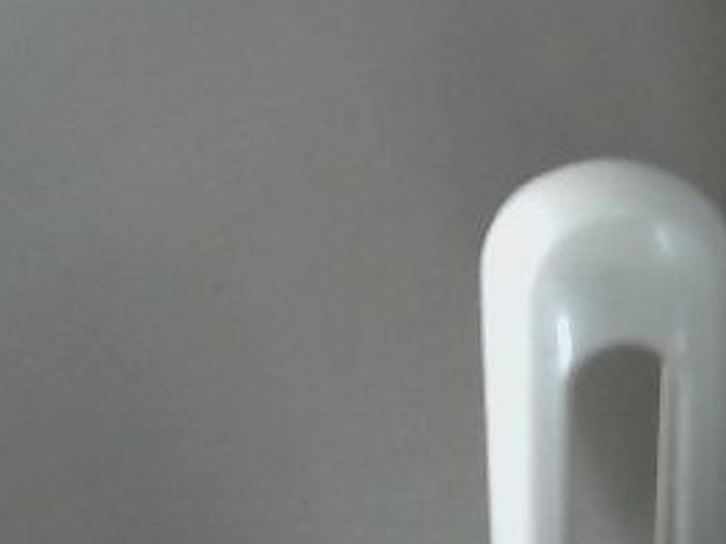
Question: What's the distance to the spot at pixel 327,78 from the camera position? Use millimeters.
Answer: approx. 221 millimetres

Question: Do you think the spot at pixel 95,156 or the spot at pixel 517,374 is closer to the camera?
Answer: the spot at pixel 517,374

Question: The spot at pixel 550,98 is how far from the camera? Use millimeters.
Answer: approx. 208 millimetres

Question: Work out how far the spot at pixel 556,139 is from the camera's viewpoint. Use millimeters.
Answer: approx. 207 millimetres

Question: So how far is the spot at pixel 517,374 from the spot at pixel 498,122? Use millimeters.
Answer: approx. 88 millimetres

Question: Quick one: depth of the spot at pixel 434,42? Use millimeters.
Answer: approx. 214 millimetres

